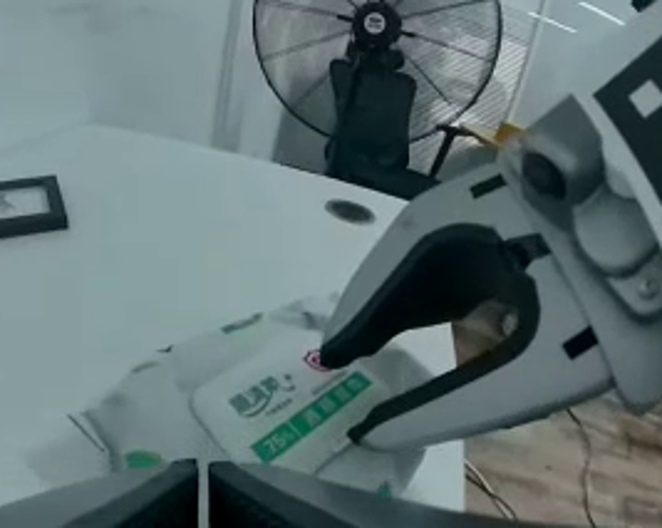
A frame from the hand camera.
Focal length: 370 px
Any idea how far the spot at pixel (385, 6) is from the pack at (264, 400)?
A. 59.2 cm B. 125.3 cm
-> B. 125.3 cm
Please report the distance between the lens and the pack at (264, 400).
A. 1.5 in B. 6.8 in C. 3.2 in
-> B. 6.8 in
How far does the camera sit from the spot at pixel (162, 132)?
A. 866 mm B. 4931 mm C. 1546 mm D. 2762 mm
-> A. 866 mm
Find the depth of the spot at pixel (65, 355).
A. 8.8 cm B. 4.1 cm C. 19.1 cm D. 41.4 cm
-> C. 19.1 cm
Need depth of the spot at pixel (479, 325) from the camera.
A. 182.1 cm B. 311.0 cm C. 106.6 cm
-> A. 182.1 cm
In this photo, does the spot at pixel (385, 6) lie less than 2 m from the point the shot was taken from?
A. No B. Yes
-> B. Yes
